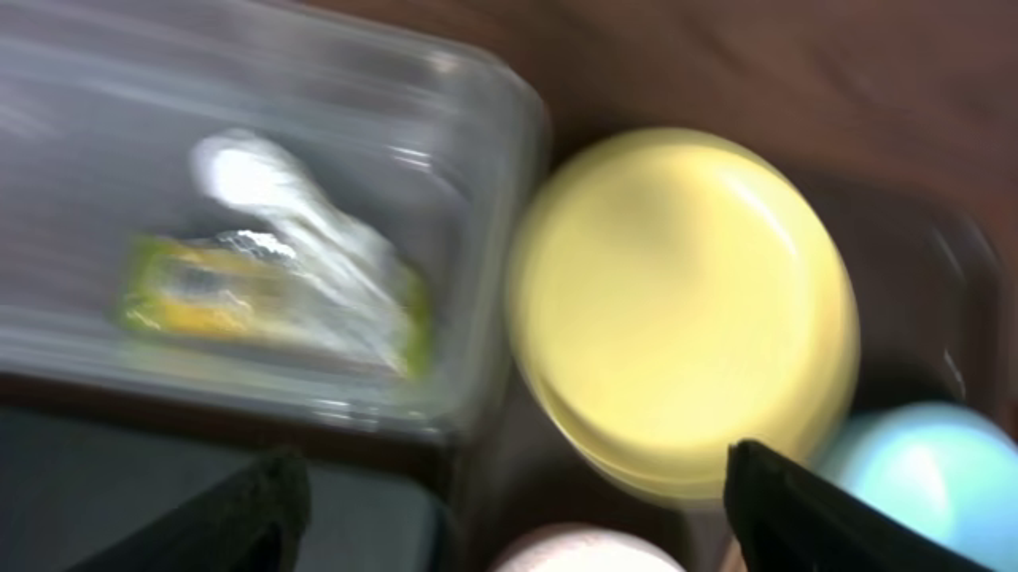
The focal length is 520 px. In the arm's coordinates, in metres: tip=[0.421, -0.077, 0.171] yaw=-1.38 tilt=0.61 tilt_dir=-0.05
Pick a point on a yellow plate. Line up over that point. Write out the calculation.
Yellow plate: pixel (684, 323)
Where the gripper would land: (454, 396)
Gap right in the image ≈ 0.126 m
Gap up in the image ≈ 0.040 m
Image right, in the arm's axes = (cos(yaw), sin(yaw)) = (cos(-1.38), sin(-1.38)) = (0.190, -0.982)
Image up, in the arm's axes = (-sin(yaw), cos(yaw)) = (0.982, 0.190)
Move = gap right * image right + gap up * image up = 0.126 * (0.190, -0.982) + 0.040 * (0.982, 0.190) = (0.063, -0.116) m
Target = tip + move = (0.421, -0.077) + (0.063, -0.116) = (0.484, -0.193) m
Length of the move = sqrt(0.063^2 + (-0.116)^2) = 0.132 m
Already lined up (within 0.02 m)? 0.132 >= 0.02, so no
